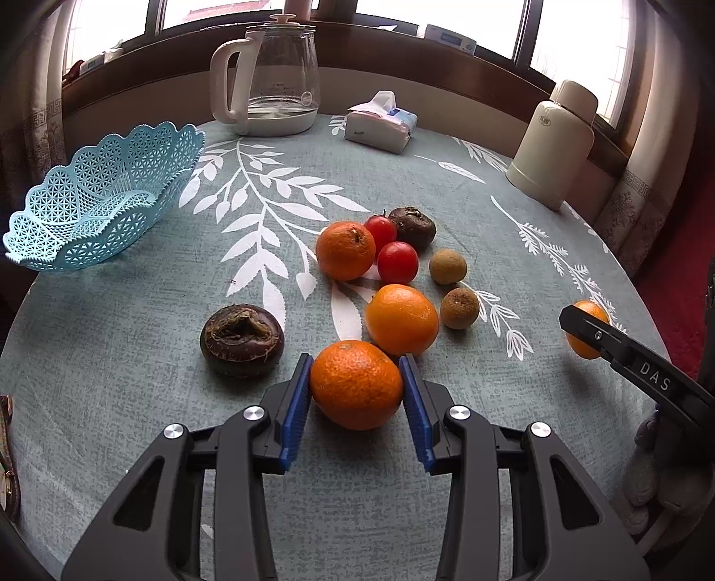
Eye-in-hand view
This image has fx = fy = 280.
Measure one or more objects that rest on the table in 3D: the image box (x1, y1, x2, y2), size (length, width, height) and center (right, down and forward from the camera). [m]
dark brown water chestnut: [200, 304, 285, 378]; [0.041, 0.034, 0.027]; [-0.056, 0.025, 0.125] m

